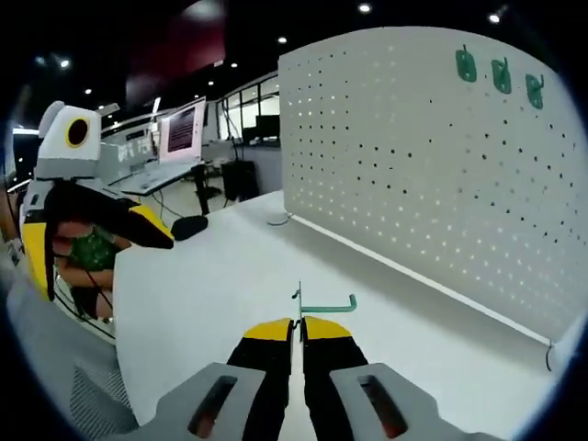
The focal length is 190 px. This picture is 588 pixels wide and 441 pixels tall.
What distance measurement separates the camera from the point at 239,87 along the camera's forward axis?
14.966 ft

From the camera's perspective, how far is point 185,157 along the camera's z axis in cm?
60.5

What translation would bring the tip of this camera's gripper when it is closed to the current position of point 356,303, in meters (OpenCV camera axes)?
(0.065, 0.043, 0.101)

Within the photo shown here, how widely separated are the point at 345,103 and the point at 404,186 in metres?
0.153

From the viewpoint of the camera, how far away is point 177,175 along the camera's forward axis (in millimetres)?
506

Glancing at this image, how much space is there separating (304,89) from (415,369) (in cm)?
44.8

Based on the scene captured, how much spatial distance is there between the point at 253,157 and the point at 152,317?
8.057 feet

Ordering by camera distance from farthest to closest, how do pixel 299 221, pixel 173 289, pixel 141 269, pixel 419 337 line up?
pixel 299 221 → pixel 141 269 → pixel 173 289 → pixel 419 337

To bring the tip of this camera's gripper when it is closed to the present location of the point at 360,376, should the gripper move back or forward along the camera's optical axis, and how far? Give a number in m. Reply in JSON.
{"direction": "back", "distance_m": 0.079}

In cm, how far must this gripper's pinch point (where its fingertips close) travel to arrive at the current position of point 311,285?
14.6

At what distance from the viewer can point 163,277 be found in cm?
27.6

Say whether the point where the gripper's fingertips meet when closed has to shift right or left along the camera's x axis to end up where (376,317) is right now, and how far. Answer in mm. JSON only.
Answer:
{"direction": "right", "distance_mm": 88}

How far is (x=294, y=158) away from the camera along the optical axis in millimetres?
379

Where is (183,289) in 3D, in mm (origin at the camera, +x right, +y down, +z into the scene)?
(-178, 98, 254)

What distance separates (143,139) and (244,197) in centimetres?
481.6

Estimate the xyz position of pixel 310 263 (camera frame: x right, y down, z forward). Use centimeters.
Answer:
(2.1, 5.9, 31.3)

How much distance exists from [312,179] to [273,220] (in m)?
0.143

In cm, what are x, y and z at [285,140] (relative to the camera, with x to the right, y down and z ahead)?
(-2.5, -18.2, 37.8)

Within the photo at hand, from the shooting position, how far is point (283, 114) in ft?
1.158

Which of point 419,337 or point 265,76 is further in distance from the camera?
point 265,76

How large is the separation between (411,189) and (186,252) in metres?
0.406

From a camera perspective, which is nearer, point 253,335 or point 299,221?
point 253,335

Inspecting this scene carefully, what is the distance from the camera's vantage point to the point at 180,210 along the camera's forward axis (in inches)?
99.97

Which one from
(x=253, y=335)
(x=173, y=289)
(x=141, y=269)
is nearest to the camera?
(x=253, y=335)

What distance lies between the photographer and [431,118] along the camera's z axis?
0.169m

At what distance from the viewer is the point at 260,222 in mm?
443

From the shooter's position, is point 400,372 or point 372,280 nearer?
point 400,372
